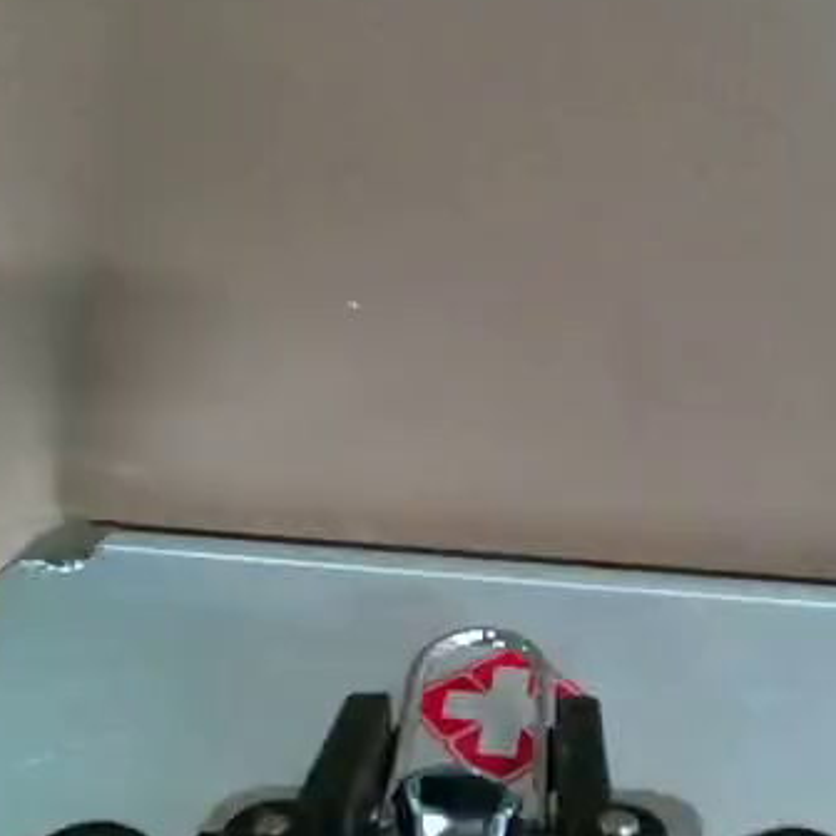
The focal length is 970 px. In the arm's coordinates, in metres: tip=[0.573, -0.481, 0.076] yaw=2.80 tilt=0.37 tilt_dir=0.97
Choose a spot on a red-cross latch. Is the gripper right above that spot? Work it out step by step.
Red-cross latch: pixel (481, 717)
Spot straight below the gripper: (478, 733)
Error right in the picture ≈ -0.001 m
Error up in the picture ≈ 0.000 m
Picture right, in the arm's axes = (cos(yaw), sin(yaw)) = (cos(2.80), sin(2.80)) = (-0.942, 0.335)
Picture up, in the arm's axes = (-sin(yaw), cos(yaw)) = (-0.335, -0.942)
Move = error right × picture right + error up × picture up = -0.001 × (-0.942, 0.335) + 0.000 × (-0.335, -0.942) = (0.001, 0.000) m
Goal = tip + move = (0.573, -0.481) + (0.001, 0.000) = (0.574, -0.481) m
Distance to move = √(0.001² + 0.000²) = 0.001 m
Lined up (within 0.02 m)? 0.001 < 0.02, so yes
